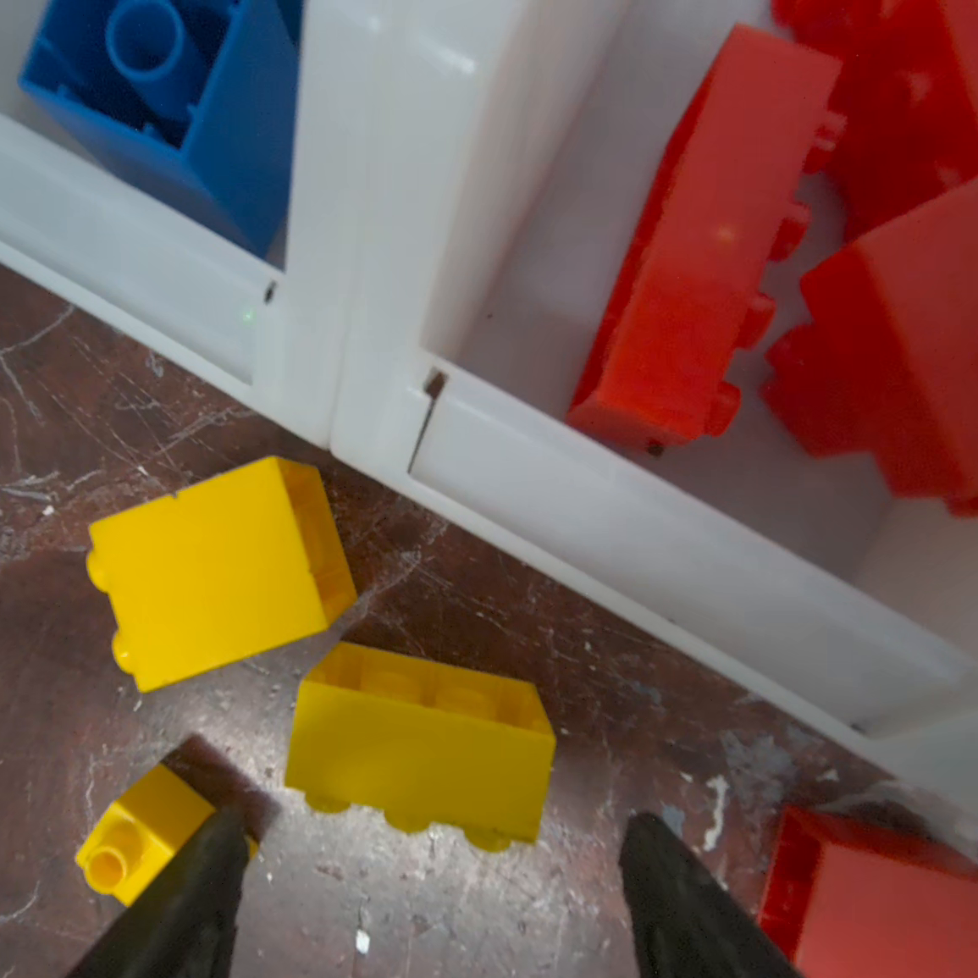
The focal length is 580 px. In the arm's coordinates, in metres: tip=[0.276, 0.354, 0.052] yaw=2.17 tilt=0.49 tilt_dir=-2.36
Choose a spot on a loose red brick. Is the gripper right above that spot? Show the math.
Loose red brick: pixel (882, 914)
Spot straight below the gripper: (425, 803)
Error right in the image ~ 0.092 m
Error up in the image ~ -0.027 m
Image right, in the arm's axes = (cos(yaw), sin(yaw)) = (cos(2.17), sin(2.17)) = (-0.564, 0.826)
Image up, in the arm's axes = (-sin(yaw), cos(yaw)) = (-0.826, -0.564)
Move = error right * image right + error up * image up = 0.092 * (-0.564, 0.826) + (-0.027) * (-0.826, -0.564) = (-0.030, 0.091) m
New position = tip + move = (0.276, 0.354) + (-0.030, 0.091) = (0.246, 0.445) m
Distance to move = sqrt((-0.030)**2 + 0.091**2) = 0.096 m
Lined up (within 0.02 m)? 0.096 >= 0.02, so no
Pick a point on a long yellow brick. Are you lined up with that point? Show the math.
Long yellow brick: pixel (416, 747)
Spot straight below the gripper: (425, 803)
Error right in the image ~ -0.002 m
Error up in the image ~ 0.010 m
Image right, in the arm's axes = (cos(yaw), sin(yaw)) = (cos(2.17), sin(2.17)) = (-0.564, 0.826)
Image up, in the arm's axes = (-sin(yaw), cos(yaw)) = (-0.826, -0.564)
Move = error right * image right + error up * image up = -0.002 * (-0.564, 0.826) + 0.010 * (-0.826, -0.564) = (-0.007, -0.007) m
New position = tip + move = (0.276, 0.354) + (-0.007, -0.007) = (0.269, 0.347) m
Distance to move = sqrt((-0.007)**2 + (-0.007)**2) = 0.010 m
Lined up (within 0.02 m)? 0.010 < 0.02, so yes
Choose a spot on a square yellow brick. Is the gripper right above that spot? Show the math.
Square yellow brick: pixel (212, 571)
Spot straight below the gripper: (425, 803)
Error right in the image ~ -0.040 m
Error up in the image ~ 0.041 m
Image right, in the arm's axes = (cos(yaw), sin(yaw)) = (cos(2.17), sin(2.17)) = (-0.564, 0.826)
Image up, in the arm's axes = (-sin(yaw), cos(yaw)) = (-0.826, -0.564)
Move = error right * image right + error up * image up = -0.040 * (-0.564, 0.826) + 0.041 * (-0.826, -0.564) = (-0.011, -0.056) m
New position = tip + move = (0.276, 0.354) + (-0.011, -0.056) = (0.265, 0.298) m
Distance to move = sqrt((-0.011)**2 + (-0.056)**2) = 0.057 m
Lined up (within 0.02 m)? 0.057 >= 0.02, so no
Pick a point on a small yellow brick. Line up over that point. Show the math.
Small yellow brick: pixel (141, 836)
Spot straight below the gripper: (425, 803)
Error right in the image ~ -0.061 m
Error up in the image ~ -0.014 m
Image right, in the arm's axes = (cos(yaw), sin(yaw)) = (cos(2.17), sin(2.17)) = (-0.564, 0.826)
Image up, in the arm's axes = (-sin(yaw), cos(yaw)) = (-0.826, -0.564)
Move = error right * image right + error up * image up = -0.061 * (-0.564, 0.826) + (-0.014) * (-0.826, -0.564) = (0.046, -0.042) m
New position = tip + move = (0.276, 0.354) + (0.046, -0.042) = (0.322, 0.312) m
Distance to move = sqrt(0.046**2 + (-0.042)**2) = 0.062 m
Already lined up (within 0.02 m)? 0.062 >= 0.02, so no
